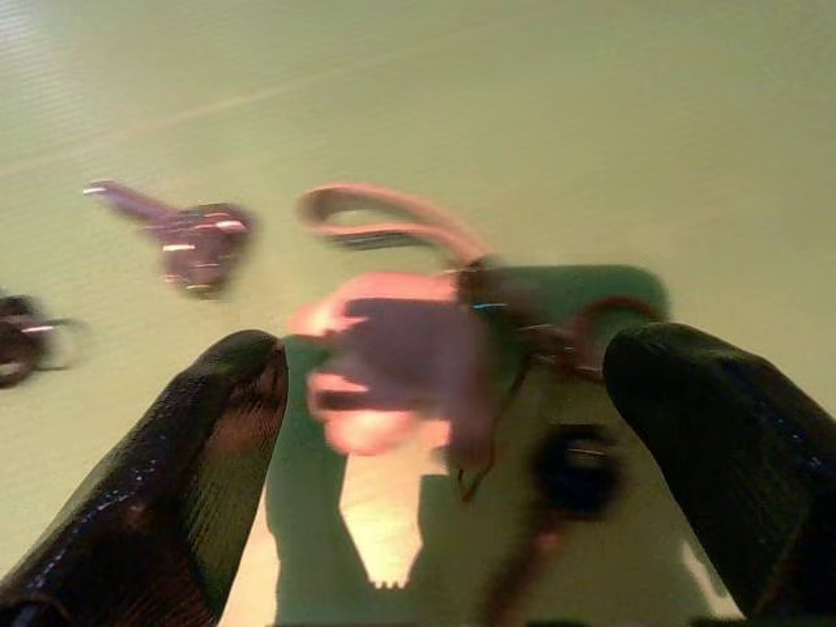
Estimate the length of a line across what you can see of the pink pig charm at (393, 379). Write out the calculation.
True size ≈ 3.7 cm
Endpoints: (381, 273), (401, 441)
Size in pixels = √((401 − 381)² + (441 − 273)²) = 169 px
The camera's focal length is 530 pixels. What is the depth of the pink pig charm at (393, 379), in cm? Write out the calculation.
Distance = focal length × true size ÷ size in pixels = 530 × 3.7 ÷ 169 = 11.6 cm
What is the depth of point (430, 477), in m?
0.113
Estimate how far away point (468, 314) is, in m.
0.115
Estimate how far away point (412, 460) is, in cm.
11.4
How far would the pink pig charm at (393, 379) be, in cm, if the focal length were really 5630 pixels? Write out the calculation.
Distance = focal length × true size ÷ size in pixels = 5630 × 3.7 ÷ 169 = 123.3 cm
